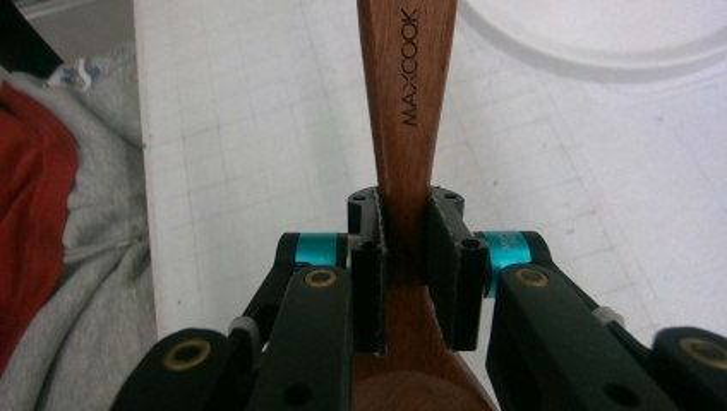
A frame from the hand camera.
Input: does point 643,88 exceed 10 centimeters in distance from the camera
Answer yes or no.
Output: yes
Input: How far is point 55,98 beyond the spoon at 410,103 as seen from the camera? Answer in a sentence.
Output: Point 55,98 sits 25.8 centimeters further back.
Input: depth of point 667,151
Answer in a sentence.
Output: The camera is 19.6 centimeters from point 667,151.
